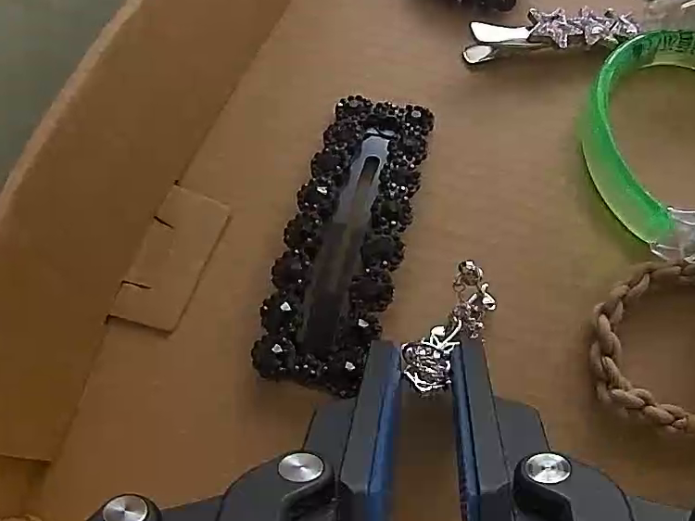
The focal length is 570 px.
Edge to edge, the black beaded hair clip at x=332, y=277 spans 2.9 centimeters.
